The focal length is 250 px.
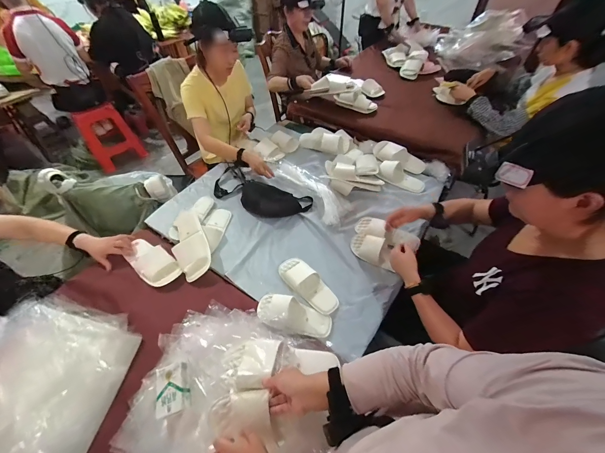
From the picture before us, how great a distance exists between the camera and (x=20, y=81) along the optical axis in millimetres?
1718

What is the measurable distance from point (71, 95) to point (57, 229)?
1374mm

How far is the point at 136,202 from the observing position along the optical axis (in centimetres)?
115.4

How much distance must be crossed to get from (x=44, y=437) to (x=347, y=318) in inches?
30.36

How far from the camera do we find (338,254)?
88.3cm

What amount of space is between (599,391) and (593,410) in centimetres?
1.8

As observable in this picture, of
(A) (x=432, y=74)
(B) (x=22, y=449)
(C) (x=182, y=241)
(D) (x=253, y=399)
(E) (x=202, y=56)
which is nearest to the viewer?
(D) (x=253, y=399)

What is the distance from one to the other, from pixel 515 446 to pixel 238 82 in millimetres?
1412

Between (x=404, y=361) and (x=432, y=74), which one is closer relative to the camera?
(x=404, y=361)

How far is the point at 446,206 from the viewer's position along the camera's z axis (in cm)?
89.7

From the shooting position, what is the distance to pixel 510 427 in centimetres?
19.7

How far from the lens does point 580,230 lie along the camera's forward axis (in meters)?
0.492

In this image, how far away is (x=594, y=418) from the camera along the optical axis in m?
0.163

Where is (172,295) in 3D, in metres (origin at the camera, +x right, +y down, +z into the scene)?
(-0.413, 0.220, 0.809)

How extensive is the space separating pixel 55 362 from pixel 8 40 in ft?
6.133

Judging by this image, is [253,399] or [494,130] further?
[494,130]

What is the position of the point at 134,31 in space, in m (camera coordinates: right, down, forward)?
(-1.111, -1.290, 1.681)

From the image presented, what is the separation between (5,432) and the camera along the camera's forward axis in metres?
0.580

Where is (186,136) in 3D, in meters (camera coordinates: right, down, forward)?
(-0.659, -0.514, 1.449)

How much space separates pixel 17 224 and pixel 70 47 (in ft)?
4.513

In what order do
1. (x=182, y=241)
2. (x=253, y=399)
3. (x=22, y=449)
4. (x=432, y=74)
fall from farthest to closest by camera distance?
(x=432, y=74) > (x=182, y=241) > (x=22, y=449) > (x=253, y=399)

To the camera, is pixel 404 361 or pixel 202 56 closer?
pixel 404 361

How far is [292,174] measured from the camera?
3.491 feet
